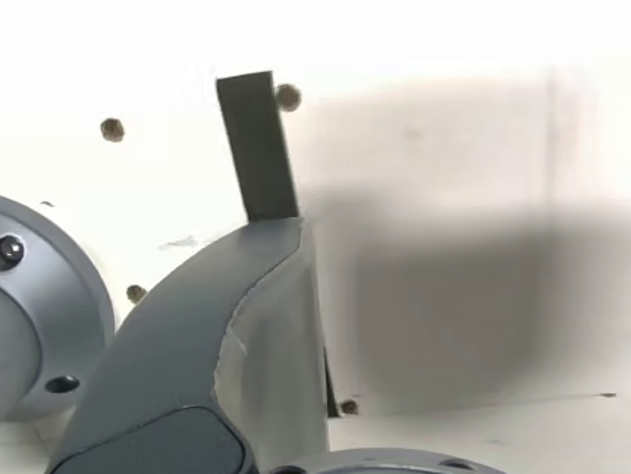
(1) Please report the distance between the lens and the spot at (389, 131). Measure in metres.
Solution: Around 0.202 metres.
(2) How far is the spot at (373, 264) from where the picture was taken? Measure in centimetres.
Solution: Around 22.2 centimetres.
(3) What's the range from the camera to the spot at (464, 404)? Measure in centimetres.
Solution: Around 24.5 centimetres.
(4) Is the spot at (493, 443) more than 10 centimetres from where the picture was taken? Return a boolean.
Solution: True
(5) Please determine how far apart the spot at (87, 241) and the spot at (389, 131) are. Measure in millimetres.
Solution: Around 123 millimetres.
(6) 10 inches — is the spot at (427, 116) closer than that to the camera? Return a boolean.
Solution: True
